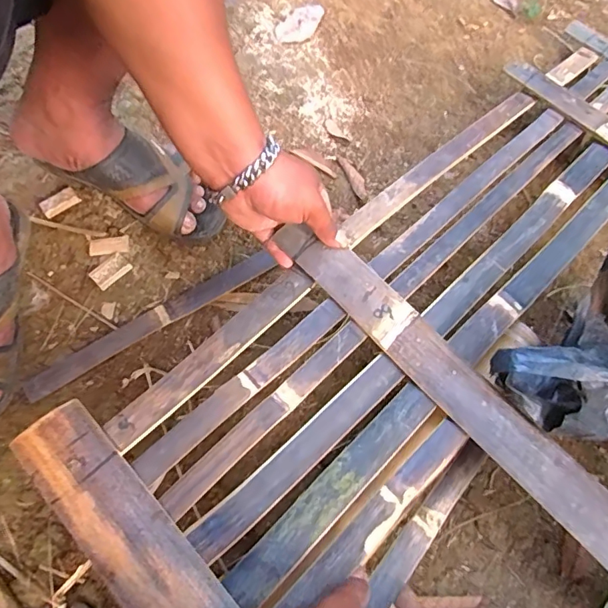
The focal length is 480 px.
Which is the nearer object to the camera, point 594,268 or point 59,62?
point 59,62

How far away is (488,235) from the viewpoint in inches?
23.89

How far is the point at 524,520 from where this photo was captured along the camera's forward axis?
467 millimetres

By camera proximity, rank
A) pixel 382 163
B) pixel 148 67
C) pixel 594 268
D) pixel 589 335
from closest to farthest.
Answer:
pixel 148 67 → pixel 589 335 → pixel 594 268 → pixel 382 163

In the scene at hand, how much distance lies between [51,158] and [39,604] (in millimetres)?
457

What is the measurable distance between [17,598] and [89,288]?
319 millimetres

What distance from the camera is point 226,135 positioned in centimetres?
36.8

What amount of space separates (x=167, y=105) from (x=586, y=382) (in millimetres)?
387

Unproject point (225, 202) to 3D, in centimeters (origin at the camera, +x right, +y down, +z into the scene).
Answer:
(-6.6, -8.6, 40.9)

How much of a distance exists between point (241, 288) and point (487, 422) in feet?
1.033

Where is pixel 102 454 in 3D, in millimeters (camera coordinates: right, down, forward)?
(-151, 113, 363)

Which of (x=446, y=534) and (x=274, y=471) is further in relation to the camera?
(x=446, y=534)

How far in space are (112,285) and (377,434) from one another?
14.24 inches

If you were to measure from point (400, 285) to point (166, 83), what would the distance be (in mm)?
268

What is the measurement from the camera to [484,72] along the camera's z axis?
717 millimetres

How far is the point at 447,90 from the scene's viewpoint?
0.702 meters

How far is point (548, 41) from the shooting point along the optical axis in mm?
741

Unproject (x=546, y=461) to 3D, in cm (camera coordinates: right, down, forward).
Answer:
(20.1, 13.0, 40.0)

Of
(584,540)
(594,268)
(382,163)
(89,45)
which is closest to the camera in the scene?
(584,540)

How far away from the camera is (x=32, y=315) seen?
0.559 m

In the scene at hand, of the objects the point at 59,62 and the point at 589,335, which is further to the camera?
the point at 59,62

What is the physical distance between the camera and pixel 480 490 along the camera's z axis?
0.479 metres

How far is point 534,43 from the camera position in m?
0.743
